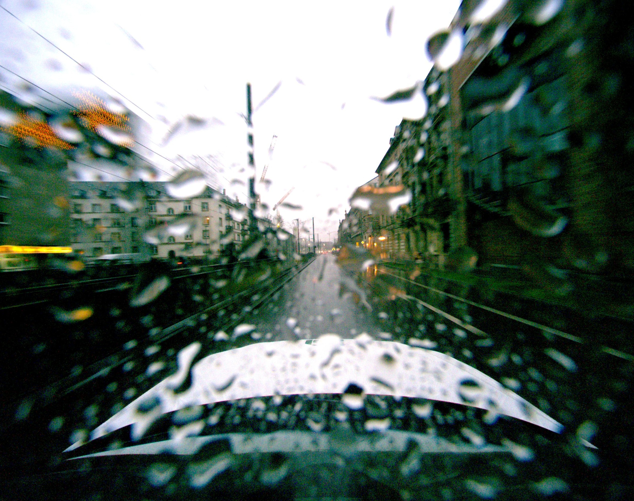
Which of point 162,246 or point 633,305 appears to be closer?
point 633,305

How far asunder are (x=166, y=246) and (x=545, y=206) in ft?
202

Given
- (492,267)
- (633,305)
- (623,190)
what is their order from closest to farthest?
(633,305) → (623,190) → (492,267)

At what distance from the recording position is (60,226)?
30.1 m

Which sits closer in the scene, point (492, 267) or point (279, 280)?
point (279, 280)

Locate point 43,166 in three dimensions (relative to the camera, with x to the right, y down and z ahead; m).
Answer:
(-4.07, -1.19, 3.47)

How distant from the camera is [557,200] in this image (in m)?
10.2

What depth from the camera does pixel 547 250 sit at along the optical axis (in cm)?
1205

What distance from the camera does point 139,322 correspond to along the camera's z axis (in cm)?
311

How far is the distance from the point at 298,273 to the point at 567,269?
45.8 ft

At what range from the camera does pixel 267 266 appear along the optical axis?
10.2 m

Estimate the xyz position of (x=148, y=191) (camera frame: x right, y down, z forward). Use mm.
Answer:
(-2577, -843, 3535)

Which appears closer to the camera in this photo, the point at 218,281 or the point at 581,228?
the point at 218,281

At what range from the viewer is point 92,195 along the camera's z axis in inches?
2025

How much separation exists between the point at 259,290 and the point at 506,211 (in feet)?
41.1

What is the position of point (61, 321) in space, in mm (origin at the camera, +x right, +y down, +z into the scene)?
(-2444, 666, 2226)

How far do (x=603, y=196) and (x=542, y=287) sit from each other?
4479 millimetres

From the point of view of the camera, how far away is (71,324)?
2.30 meters

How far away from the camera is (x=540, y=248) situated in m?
12.4

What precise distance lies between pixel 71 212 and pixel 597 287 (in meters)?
48.6

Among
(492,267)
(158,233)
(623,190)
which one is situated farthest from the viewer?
(158,233)

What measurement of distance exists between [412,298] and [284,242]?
934 cm

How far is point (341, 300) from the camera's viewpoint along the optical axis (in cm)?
745
